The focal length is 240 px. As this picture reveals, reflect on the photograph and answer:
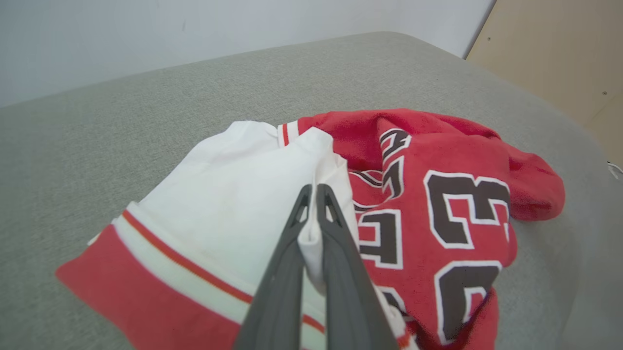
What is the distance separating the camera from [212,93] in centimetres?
26.3

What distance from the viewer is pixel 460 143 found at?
0.476 ft

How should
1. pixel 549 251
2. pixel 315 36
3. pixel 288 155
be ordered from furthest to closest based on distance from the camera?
pixel 315 36 > pixel 549 251 > pixel 288 155

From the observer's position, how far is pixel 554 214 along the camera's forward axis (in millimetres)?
185

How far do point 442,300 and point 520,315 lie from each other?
10.1 cm

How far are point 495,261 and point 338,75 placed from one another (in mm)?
281

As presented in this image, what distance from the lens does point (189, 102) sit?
245 millimetres

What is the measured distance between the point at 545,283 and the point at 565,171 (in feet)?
0.571

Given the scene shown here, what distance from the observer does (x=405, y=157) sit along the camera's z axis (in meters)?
0.131

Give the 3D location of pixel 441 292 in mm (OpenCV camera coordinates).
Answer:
(58, 55, 102)

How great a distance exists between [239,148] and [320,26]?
0.530 m

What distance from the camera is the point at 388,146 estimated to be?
143mm

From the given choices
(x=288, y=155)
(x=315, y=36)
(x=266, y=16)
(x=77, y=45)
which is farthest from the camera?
(x=315, y=36)

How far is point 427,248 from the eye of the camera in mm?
110

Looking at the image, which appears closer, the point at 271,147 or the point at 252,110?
the point at 271,147

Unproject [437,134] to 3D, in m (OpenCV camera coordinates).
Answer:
(0.080, -0.020, 0.146)

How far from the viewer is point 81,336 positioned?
0.105 meters

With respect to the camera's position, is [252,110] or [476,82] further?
[476,82]

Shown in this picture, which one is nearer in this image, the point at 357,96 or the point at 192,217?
the point at 192,217

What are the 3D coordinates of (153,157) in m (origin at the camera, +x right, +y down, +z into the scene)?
(-0.121, -0.008, 0.184)

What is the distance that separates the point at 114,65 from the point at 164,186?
1.232ft

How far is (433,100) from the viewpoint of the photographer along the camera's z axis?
30.9cm
